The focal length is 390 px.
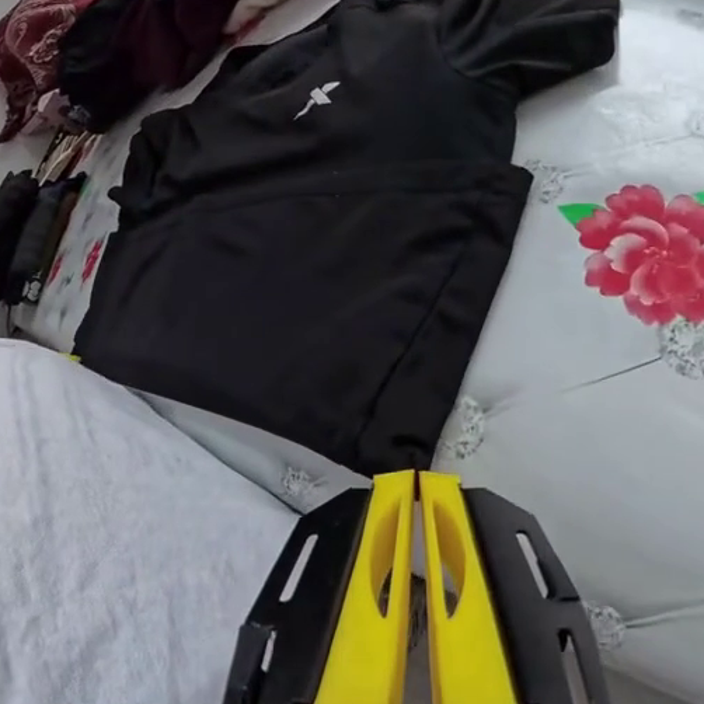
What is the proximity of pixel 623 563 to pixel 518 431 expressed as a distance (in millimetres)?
86

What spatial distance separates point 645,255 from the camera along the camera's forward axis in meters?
0.178

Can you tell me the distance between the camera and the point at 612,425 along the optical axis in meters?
0.161

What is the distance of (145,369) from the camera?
1.304 feet

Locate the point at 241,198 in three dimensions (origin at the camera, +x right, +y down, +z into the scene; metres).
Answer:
(-0.107, -0.153, 0.379)

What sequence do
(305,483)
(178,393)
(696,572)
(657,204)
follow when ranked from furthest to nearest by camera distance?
1. (178,393)
2. (305,483)
3. (657,204)
4. (696,572)

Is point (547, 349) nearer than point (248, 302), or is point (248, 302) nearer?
point (547, 349)

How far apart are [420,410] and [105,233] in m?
0.732

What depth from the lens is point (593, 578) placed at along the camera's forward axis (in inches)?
5.68

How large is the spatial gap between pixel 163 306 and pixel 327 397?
0.255 metres

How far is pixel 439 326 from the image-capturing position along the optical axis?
0.745ft

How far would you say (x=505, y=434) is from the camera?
18.9 centimetres

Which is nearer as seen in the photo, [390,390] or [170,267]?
[390,390]

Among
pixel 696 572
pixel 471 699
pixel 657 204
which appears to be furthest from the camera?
pixel 657 204

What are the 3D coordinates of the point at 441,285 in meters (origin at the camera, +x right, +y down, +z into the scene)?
(0.052, -0.041, 0.235)

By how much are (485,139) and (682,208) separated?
5.17 inches

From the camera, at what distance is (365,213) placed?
0.933 feet

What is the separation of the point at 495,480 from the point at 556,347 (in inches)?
3.03

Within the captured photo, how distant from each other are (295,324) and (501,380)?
152mm

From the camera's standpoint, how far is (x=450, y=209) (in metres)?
0.248

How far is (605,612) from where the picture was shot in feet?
0.448

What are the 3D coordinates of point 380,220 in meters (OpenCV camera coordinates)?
(0.018, -0.092, 0.275)

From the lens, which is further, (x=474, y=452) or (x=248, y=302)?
(x=248, y=302)
